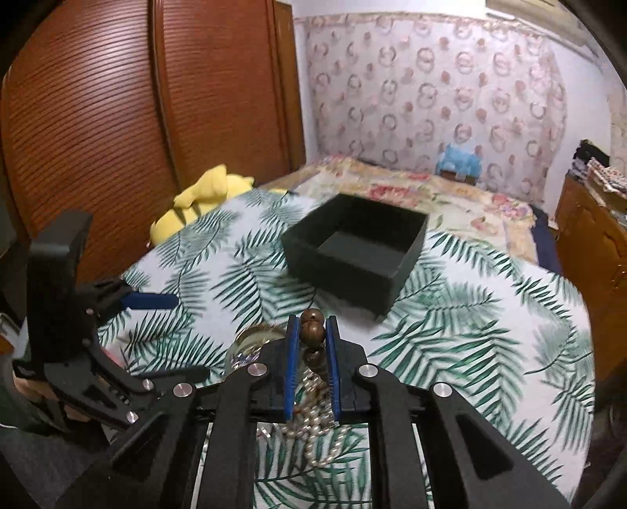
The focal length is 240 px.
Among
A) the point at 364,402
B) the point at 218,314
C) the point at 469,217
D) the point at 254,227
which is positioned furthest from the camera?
the point at 469,217

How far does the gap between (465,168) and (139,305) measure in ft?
6.776

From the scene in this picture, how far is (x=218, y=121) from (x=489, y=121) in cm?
189.3

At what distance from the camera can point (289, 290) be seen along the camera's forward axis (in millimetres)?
272

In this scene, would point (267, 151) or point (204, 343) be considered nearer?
point (204, 343)

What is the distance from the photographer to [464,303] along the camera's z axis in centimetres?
22.5

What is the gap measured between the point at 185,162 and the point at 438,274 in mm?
1017

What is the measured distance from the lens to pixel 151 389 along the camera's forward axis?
0.357 ft

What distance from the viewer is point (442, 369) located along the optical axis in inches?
6.91

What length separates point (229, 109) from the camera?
93.6 cm

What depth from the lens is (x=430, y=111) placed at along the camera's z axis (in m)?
1.490

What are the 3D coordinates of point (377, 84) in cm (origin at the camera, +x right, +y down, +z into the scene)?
(54.5, -151.6, 157.0)

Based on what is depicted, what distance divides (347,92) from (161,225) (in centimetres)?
196.1

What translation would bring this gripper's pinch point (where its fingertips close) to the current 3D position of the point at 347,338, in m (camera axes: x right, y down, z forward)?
(0.032, 0.032, 0.086)

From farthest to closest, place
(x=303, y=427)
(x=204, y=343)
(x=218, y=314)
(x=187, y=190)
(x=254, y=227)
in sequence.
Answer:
(x=187, y=190)
(x=254, y=227)
(x=218, y=314)
(x=204, y=343)
(x=303, y=427)

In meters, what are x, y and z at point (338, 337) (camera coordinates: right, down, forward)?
(0.011, 0.032, 0.101)

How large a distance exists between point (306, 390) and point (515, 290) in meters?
0.271

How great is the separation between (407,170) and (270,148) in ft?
4.183

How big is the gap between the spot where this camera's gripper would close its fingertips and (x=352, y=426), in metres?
0.095

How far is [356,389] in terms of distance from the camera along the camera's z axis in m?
0.072

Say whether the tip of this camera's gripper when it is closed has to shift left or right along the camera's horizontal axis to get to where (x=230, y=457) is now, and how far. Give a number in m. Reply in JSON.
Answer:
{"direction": "left", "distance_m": 0.021}

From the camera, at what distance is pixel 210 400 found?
0.066 meters

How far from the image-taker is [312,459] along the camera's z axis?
13.3 centimetres

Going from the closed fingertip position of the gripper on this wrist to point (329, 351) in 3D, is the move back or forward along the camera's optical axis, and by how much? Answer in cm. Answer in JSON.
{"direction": "back", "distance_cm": 3.6}

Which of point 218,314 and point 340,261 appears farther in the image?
point 218,314

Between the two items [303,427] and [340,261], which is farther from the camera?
[340,261]

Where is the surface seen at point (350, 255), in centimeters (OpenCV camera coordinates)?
(4.9, -1.2, 30.8)
